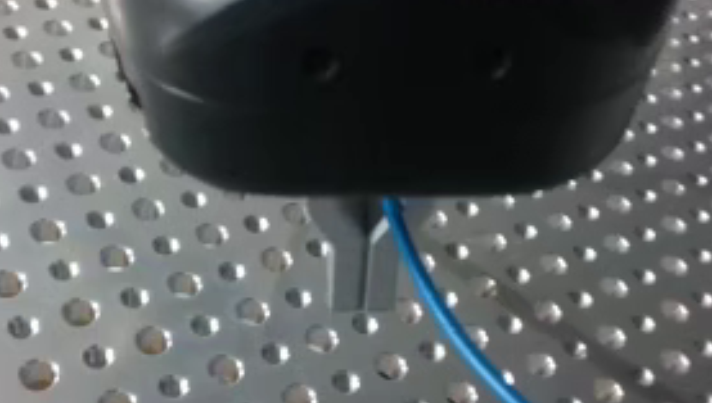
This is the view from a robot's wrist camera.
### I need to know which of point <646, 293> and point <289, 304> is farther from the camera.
point <646, 293>

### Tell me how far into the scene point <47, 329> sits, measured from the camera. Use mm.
~189 millimeters

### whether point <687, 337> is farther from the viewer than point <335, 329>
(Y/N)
Y

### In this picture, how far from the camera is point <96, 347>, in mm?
~190 millimeters

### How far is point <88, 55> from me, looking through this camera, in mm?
~261 millimeters

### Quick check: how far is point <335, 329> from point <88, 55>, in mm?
~128 millimeters

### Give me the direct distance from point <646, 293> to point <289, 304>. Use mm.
~116 millimeters

